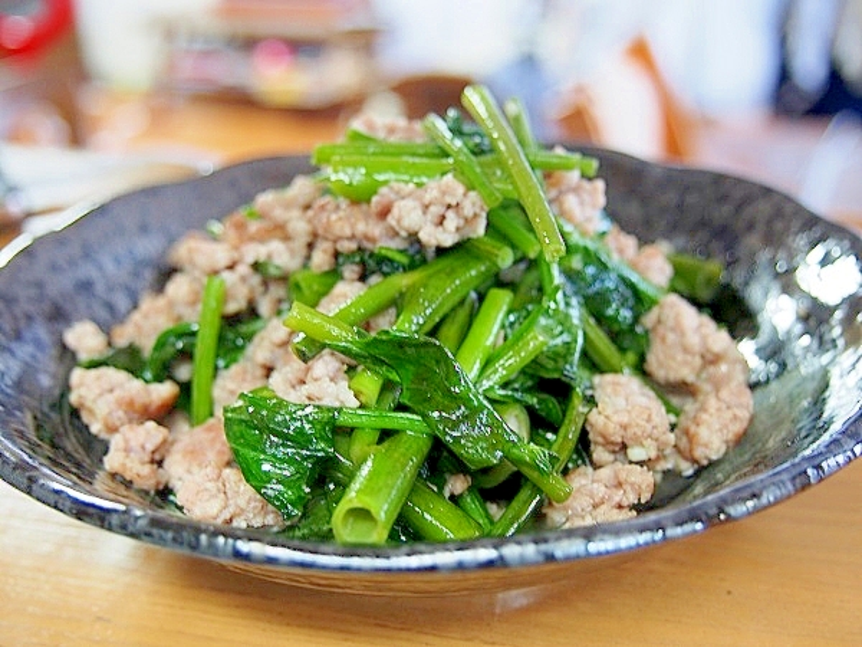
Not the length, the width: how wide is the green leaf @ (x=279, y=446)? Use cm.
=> 2.3 cm wide.
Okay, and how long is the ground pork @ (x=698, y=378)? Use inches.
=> Maybe 1.4 in.
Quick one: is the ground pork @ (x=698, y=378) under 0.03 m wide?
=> Yep
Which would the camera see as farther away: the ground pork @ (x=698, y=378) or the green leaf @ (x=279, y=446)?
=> The ground pork, by depth.
